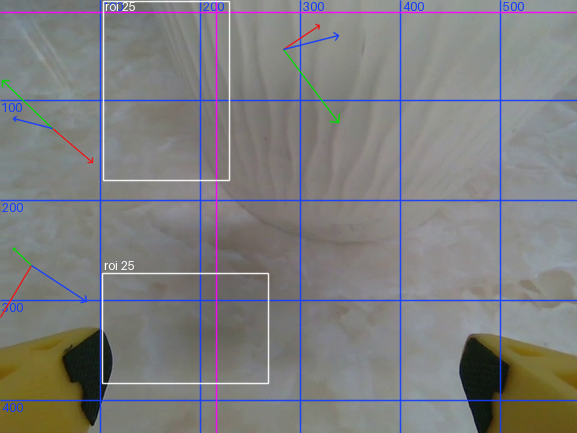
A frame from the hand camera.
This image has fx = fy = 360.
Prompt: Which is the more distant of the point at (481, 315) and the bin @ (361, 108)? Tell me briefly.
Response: It would be the point at (481, 315).

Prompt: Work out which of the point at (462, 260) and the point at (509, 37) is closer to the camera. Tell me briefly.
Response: The point at (509, 37) is nearer the lens.

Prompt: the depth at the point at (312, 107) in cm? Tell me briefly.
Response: Roughly 13.4 cm.

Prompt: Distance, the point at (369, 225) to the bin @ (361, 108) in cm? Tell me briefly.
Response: They're about 11.0 cm apart.

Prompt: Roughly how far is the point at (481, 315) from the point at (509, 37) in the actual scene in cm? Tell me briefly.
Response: roughly 18.8 cm

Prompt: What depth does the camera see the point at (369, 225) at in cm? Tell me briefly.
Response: Roughly 22.6 cm from the viewpoint.

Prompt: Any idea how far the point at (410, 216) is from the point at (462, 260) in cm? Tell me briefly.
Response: Looks like 6.0 cm.

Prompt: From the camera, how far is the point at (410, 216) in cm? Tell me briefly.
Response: It's 22.7 cm away.

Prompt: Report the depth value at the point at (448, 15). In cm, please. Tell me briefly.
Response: I'd say 9.3 cm.

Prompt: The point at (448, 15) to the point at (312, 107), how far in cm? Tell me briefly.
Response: Straight line: 5.4 cm.

